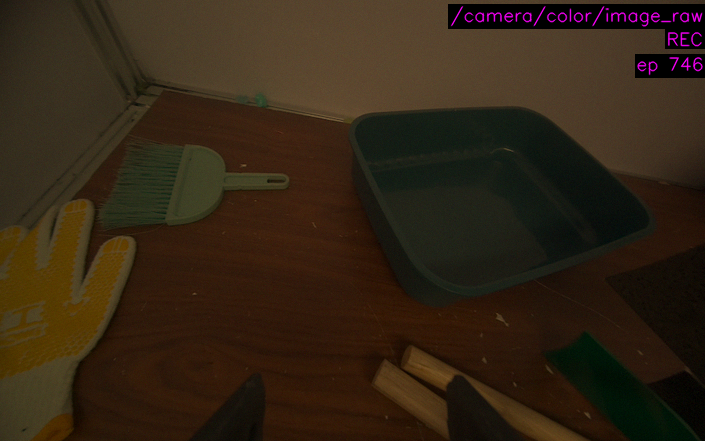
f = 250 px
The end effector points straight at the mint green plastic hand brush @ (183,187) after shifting 20 cm left and 1 cm up.
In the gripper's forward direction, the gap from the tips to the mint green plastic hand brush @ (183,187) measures 23 cm.
